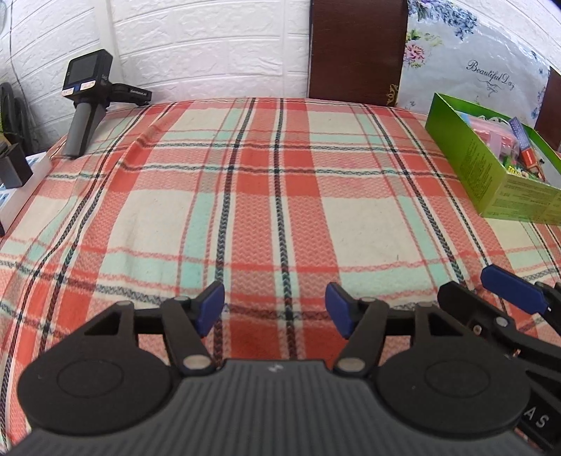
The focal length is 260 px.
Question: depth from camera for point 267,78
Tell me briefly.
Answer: Approximately 16.5 inches.

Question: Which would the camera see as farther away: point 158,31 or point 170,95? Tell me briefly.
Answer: Probably point 170,95.

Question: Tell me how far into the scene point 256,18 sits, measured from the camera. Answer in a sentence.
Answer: I'd estimate 13.2 inches.

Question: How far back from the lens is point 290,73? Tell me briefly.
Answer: 16.3 inches or so.

